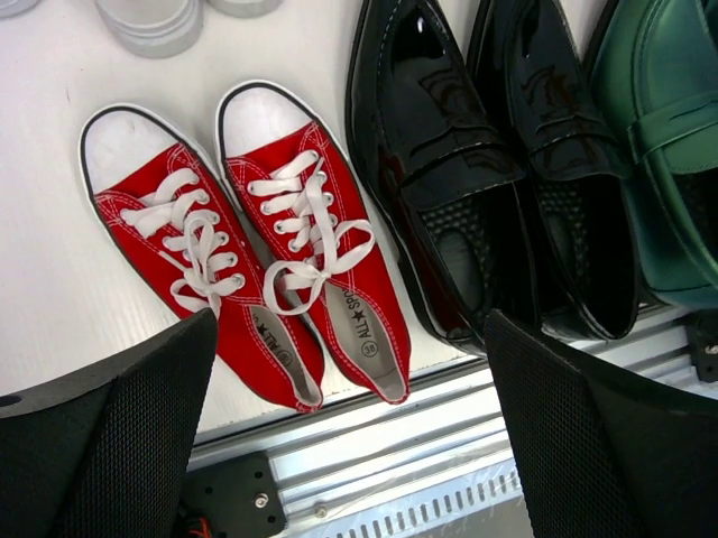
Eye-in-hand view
Q: Where in the image do you see any red sneakers, and how far from the camera (in centimeters)?
A: 232,294, 27.8 cm
Q: For this photo, is the point at 342,163 or the point at 385,498 closer to the camera?
A: The point at 342,163
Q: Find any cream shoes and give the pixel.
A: No cream shoes in this image
